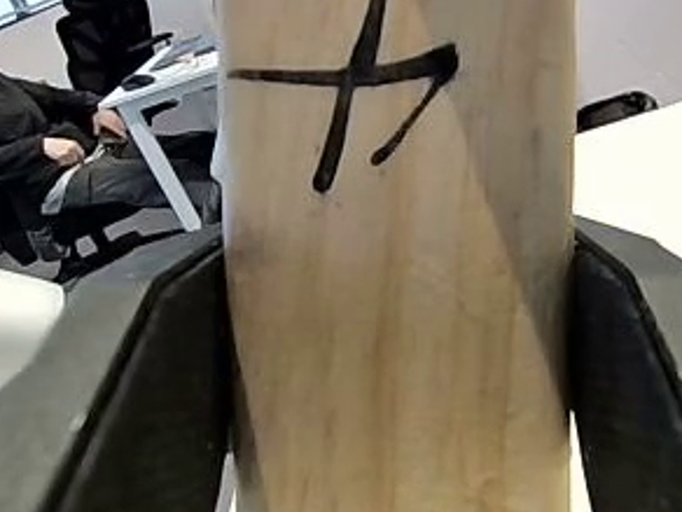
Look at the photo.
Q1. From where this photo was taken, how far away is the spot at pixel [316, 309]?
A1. About 3.4 in.

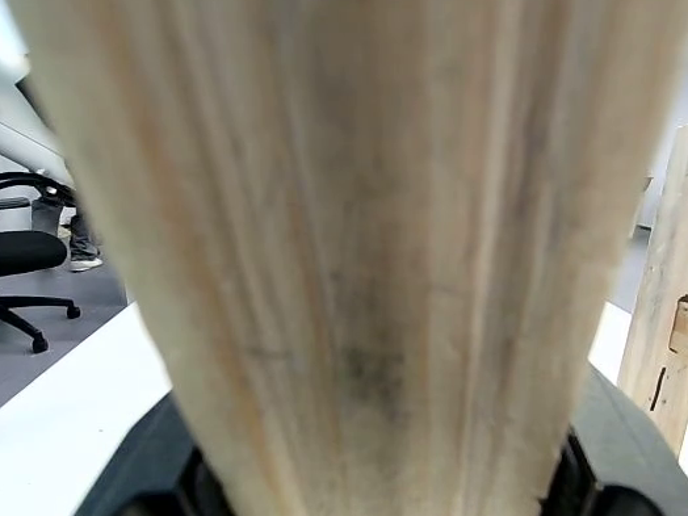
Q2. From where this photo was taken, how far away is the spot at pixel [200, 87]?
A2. About 2.2 in.

